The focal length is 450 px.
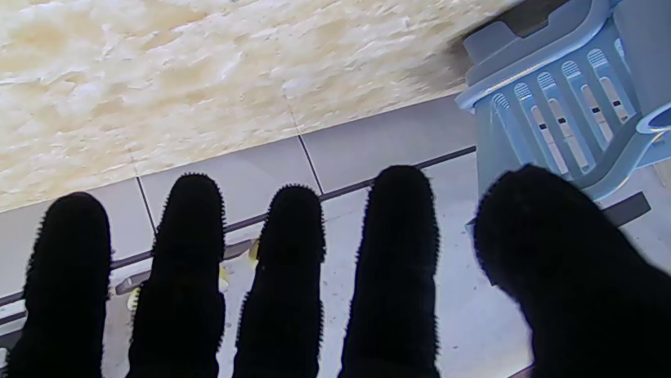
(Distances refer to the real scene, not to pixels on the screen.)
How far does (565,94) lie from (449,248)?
1.033 feet

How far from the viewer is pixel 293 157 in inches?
25.12

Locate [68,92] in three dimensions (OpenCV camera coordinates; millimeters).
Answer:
(-182, -67, 280)

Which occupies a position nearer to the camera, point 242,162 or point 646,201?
point 242,162

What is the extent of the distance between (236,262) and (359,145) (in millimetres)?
261

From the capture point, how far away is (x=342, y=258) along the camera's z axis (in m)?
0.627

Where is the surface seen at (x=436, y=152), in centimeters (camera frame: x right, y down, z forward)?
(15.4, -5.7, 74.2)

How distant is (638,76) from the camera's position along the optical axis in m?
0.375

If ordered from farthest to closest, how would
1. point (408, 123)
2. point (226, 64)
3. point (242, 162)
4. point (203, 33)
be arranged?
point (408, 123), point (242, 162), point (226, 64), point (203, 33)

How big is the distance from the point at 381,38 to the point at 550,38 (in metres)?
0.151

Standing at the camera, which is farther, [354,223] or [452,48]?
[354,223]

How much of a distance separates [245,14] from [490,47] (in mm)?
300

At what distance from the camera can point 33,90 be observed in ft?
0.861

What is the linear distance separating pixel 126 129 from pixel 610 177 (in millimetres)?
422

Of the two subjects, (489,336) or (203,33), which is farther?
(489,336)

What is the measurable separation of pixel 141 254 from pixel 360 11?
35.5 cm

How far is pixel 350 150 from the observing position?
0.679 meters

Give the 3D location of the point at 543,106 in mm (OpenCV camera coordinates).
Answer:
(190, -77, 458)

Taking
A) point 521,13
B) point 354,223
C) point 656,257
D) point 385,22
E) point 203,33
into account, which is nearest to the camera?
point 203,33

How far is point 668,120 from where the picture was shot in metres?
0.393

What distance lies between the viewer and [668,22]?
1.188 ft

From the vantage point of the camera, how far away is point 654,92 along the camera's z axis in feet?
1.195

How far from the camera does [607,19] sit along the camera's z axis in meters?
0.405
